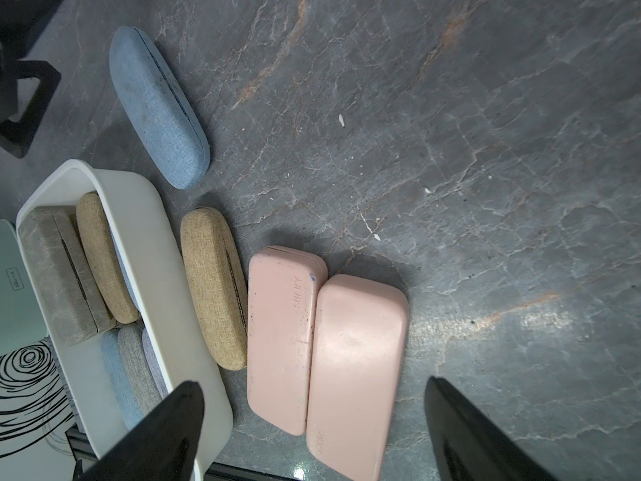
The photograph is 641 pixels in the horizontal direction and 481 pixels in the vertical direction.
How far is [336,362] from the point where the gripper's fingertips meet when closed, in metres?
0.129

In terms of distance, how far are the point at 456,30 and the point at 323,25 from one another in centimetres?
9.4

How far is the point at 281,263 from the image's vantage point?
0.226 m

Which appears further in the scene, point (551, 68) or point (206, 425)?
point (206, 425)

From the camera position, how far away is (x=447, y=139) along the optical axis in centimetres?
18.2

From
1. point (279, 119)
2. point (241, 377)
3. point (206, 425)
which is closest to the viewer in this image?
point (279, 119)

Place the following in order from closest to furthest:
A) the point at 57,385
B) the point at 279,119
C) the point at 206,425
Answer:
the point at 279,119, the point at 206,425, the point at 57,385

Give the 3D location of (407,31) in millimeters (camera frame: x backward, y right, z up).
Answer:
(-181, 58, 130)

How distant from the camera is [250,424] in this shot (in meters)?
0.326

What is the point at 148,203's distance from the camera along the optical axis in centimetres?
29.3

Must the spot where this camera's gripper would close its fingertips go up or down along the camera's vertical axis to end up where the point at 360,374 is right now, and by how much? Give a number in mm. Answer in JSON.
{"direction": "down", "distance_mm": 46}

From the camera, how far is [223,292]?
10.12 inches

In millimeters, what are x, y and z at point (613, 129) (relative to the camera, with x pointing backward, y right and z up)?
(-148, 158, 56)

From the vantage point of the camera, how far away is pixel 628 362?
16.4 centimetres

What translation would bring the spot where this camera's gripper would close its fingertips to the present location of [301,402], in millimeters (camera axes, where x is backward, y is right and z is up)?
(-146, -16, -85)

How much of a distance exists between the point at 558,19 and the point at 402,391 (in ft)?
0.831

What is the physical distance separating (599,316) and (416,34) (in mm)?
199

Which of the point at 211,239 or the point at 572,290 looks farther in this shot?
the point at 211,239

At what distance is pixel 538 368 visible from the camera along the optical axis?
184 millimetres

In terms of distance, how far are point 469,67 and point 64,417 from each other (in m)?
0.968

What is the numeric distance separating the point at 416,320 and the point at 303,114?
0.181m

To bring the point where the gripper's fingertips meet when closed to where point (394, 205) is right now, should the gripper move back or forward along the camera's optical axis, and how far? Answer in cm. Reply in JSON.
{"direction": "forward", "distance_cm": 11.0}

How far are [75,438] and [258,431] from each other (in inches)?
23.61

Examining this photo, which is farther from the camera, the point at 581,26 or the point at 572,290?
the point at 572,290

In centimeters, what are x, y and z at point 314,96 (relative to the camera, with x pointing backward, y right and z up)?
(-21.6, -0.5, 10.8)

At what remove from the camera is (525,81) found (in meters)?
0.160

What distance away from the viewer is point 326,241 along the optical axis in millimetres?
236
